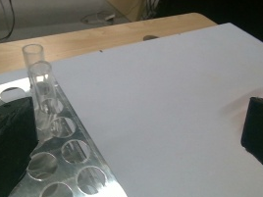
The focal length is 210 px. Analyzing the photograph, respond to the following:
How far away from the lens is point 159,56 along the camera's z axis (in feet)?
1.29

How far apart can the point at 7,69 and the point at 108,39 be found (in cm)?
20.4

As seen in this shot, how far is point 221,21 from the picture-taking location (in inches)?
50.22

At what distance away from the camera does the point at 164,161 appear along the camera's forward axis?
0.24 meters

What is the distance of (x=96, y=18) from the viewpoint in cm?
189.2

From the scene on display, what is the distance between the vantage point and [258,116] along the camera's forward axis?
0.290 feet

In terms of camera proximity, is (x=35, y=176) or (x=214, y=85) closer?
(x=35, y=176)

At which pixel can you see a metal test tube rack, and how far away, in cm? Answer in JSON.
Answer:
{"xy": [71, 153], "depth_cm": 14.5}

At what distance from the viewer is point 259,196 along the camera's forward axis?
242 mm

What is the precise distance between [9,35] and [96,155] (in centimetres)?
161.0

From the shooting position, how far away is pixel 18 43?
0.36 m

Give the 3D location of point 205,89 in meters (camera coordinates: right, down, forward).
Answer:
(0.120, -0.014, 0.356)

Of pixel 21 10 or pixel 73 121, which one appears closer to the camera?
pixel 73 121

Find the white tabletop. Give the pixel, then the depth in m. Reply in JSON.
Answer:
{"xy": [164, 95], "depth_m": 0.323}

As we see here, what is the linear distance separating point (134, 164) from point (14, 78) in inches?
7.63

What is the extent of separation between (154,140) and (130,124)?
1.44 inches

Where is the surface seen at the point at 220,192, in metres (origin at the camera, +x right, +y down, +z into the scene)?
(0.095, 0.101, 0.234)

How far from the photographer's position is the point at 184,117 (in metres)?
0.30
